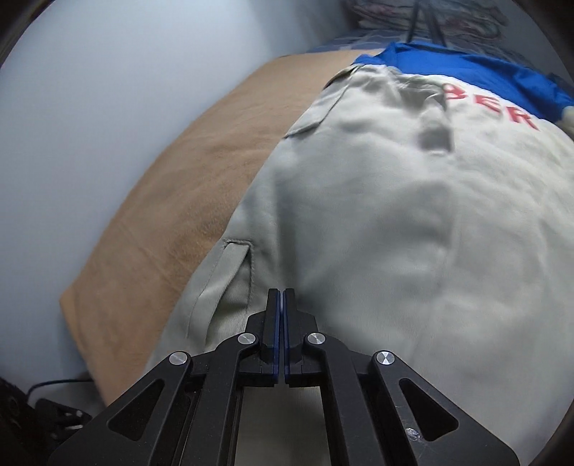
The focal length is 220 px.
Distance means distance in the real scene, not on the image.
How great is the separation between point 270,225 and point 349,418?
0.105m

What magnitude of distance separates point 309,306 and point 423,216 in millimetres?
78

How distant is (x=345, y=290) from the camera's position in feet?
0.334

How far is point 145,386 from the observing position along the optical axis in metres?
0.044

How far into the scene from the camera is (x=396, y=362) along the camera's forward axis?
5.7cm

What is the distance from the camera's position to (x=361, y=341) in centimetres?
8.8

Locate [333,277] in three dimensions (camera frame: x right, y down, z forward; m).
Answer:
(0.025, 0.018, 0.106)

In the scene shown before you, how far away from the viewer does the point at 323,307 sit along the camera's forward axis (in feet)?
0.337

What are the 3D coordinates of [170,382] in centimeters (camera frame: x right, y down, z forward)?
(-3.3, 4.1, 4.8)

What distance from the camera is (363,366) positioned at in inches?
2.44

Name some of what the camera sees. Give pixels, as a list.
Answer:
- blanket [179, 197]
- pale wall [89, 107]
- blue yoke [448, 64]

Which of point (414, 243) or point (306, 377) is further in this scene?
point (414, 243)

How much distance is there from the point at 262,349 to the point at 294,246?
6.3cm

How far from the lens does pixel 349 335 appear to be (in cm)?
9.2

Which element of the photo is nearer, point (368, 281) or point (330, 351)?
point (330, 351)

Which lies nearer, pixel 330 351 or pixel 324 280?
pixel 330 351

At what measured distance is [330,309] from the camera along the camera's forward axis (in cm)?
10.1

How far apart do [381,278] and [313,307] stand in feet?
0.119
